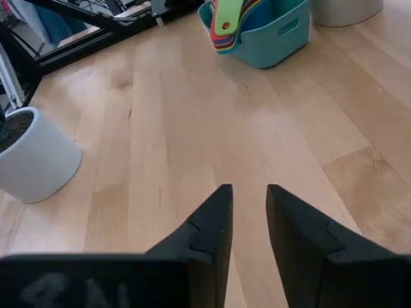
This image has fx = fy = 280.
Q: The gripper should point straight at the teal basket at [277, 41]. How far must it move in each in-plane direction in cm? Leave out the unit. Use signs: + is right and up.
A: [+5.1, +6.4]
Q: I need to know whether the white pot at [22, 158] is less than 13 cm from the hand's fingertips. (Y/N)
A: N
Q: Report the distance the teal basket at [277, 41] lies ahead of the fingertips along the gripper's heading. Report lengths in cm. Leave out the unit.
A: 26.3
